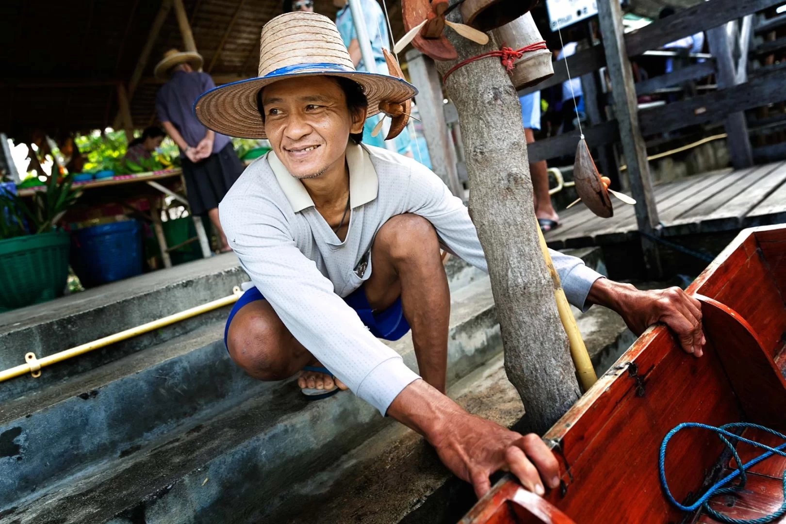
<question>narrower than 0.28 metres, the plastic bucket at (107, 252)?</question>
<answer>Nope</answer>
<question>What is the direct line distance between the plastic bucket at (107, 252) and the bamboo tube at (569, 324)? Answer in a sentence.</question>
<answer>The vector from the plastic bucket at (107, 252) to the bamboo tube at (569, 324) has a length of 2.71 metres.</answer>
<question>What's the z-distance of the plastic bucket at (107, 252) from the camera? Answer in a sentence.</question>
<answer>The distance between the camera and the plastic bucket at (107, 252) comes out to 3.23 metres.</answer>
